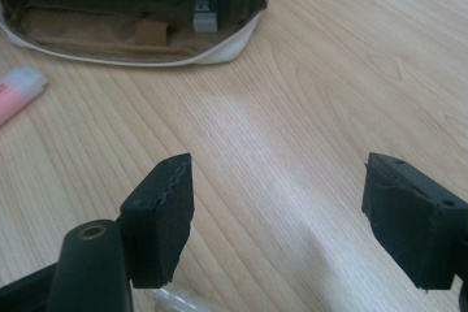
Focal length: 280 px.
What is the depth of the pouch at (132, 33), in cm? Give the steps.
Real size ≈ 19.5 cm
Edge pixels: (5, 33), (251, 33)
Size in pixels = 251 - 5 = 246 px
Distance = focal length × real size / size in pixels = 280 × 19.5 / 246 = 22.2 cm
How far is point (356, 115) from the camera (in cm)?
18.9
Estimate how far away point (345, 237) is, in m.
0.15
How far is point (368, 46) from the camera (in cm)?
21.7
